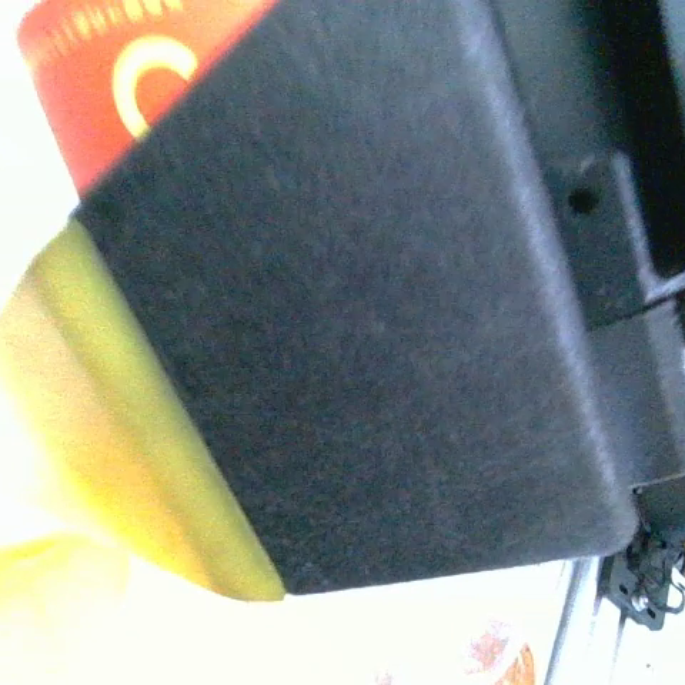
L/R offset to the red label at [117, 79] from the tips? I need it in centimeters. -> Left 3.6 cm
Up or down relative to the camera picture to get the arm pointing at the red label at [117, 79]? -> Up
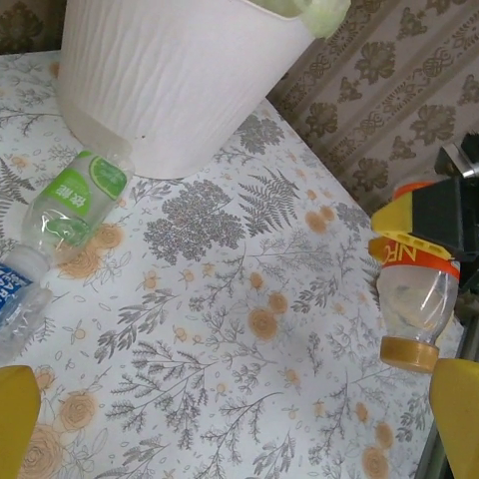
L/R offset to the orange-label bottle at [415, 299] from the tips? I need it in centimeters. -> Right 14.2 cm
